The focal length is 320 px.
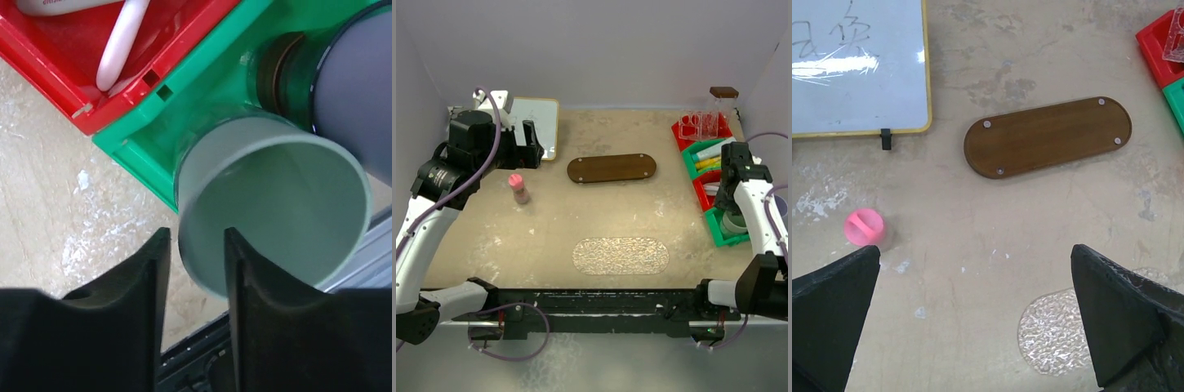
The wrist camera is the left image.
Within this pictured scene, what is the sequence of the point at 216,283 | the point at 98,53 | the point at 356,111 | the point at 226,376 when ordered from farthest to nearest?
the point at 226,376 → the point at 98,53 → the point at 216,283 → the point at 356,111

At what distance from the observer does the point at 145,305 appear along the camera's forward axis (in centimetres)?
7.8

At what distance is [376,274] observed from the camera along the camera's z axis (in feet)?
1.21

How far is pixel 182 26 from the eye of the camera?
6.34 inches

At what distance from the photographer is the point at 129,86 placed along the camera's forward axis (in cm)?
16.5

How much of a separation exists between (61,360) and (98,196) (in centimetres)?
23.5

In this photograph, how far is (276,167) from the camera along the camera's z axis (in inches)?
8.02

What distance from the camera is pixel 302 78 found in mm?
161

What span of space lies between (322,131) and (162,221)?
0.17 meters

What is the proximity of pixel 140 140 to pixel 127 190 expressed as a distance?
68 millimetres

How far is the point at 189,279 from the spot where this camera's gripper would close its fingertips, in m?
0.18

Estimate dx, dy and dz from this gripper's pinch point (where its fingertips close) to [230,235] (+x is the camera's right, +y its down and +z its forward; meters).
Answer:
(0.013, -0.002, -0.020)

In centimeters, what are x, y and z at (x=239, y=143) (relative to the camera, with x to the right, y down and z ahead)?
(1.7, -2.0, 12.6)

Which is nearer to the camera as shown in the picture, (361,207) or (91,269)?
(361,207)

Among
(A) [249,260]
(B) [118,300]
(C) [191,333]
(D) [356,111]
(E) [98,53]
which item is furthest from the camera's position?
(C) [191,333]

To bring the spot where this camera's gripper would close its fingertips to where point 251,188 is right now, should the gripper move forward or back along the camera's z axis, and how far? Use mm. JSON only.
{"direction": "forward", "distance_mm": 63}

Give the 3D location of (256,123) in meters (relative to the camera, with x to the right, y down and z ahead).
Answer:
(0.027, -0.033, 0.145)

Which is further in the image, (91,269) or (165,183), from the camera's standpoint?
(91,269)

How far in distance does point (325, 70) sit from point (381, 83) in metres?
0.04

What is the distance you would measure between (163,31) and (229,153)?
11.6 centimetres

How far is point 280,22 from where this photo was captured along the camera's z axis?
234mm

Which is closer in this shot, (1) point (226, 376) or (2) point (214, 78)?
(2) point (214, 78)

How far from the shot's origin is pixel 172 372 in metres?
0.36

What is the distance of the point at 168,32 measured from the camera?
0.18 metres

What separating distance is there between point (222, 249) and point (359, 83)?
102mm

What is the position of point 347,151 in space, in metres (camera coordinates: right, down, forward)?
(0.060, -0.018, 0.126)

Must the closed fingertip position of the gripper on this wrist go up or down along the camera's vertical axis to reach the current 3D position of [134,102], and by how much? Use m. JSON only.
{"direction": "up", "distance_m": 0.067}
